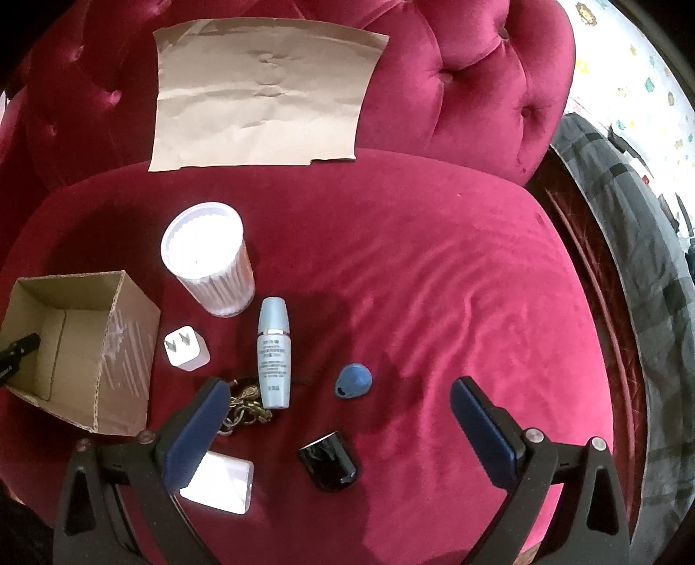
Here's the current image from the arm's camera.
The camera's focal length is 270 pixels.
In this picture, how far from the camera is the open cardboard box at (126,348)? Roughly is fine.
about 6 in

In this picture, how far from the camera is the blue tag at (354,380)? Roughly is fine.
about 8 in

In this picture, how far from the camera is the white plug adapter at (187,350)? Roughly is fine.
about 7 in

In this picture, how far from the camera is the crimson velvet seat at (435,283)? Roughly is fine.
about 10 in

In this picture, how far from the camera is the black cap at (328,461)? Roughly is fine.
about 6 in

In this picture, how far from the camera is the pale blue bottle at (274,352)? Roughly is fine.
about 7 in

